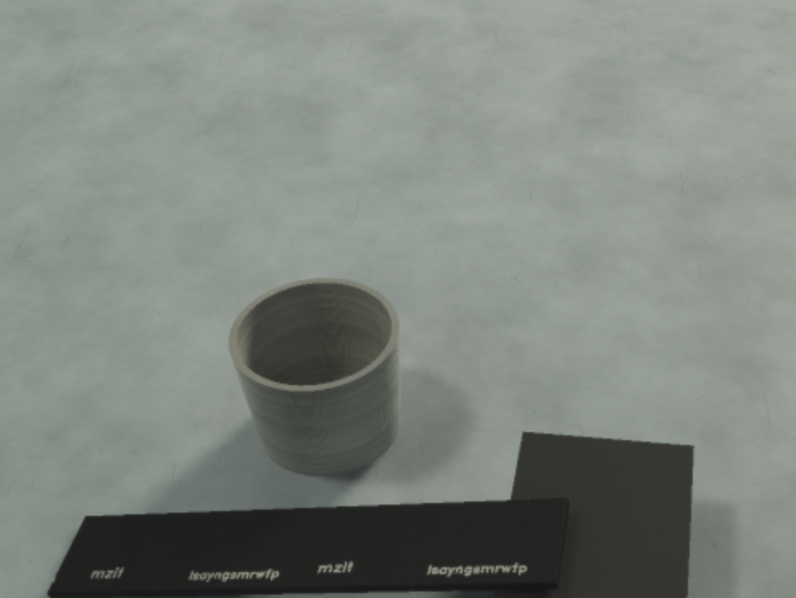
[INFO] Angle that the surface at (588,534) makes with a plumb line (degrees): 90°
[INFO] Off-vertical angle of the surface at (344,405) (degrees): 4°
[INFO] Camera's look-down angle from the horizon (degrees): 40°
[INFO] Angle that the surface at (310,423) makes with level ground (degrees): 86°
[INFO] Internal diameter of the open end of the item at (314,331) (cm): 7 cm
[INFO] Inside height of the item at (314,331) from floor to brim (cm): 6 cm
